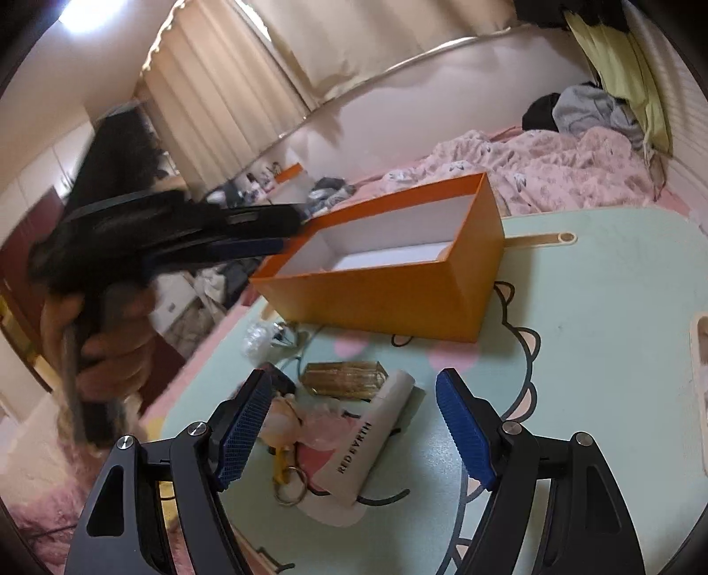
Point (526,375): less than 64 millimeters from camera?
No

Of point (440,490) and point (565,320), which one is farther from the camera?
Point (565,320)

What is the depth separation between point (521,206) and point (448,128), the farther of the two?
592 millimeters

Let me know the depth of point (469,437).
75 millimeters

How far back from the lens is point (285,220)?
141 millimeters

How far does point (526,375) sit from point (440,490)?
77 millimeters

